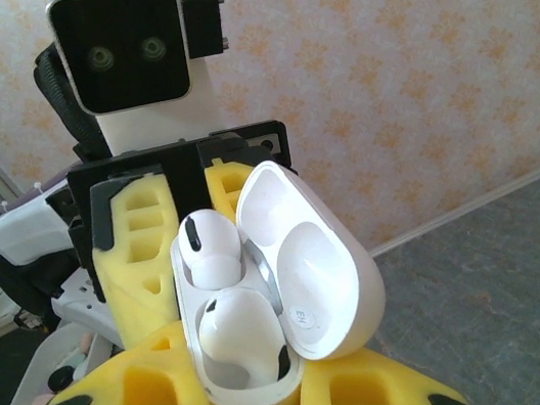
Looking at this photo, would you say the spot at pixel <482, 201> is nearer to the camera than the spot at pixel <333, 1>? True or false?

False.

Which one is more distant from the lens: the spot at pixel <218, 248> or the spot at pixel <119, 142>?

Of the spot at pixel <218, 248> and the spot at pixel <119, 142>, the more remote from the camera is the spot at pixel <119, 142>.

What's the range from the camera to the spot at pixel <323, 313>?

The camera's distance to the spot at pixel <323, 313> comes out to 0.07 m.

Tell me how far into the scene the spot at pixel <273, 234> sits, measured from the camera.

The spot at pixel <273, 234> appears at a camera distance of 0.09 m.

